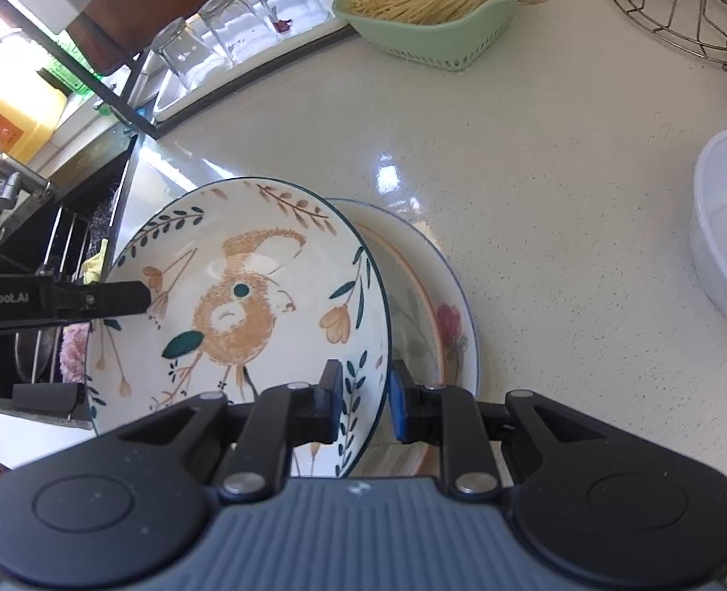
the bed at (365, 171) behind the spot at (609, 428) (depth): not in this picture
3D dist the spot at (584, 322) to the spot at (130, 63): 21.0 in
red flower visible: 1
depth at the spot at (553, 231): 8.2 in
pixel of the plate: (233, 313)
